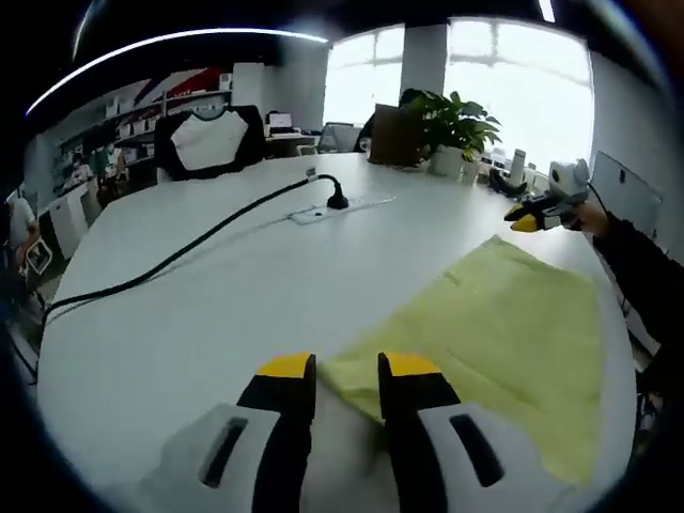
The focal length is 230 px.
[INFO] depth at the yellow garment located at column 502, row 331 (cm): 16.1
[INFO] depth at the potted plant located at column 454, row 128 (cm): 68.6
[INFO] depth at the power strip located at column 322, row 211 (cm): 36.6
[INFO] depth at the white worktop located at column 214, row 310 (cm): 16.3
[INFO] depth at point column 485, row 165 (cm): 80.2
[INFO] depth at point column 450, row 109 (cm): 66.5
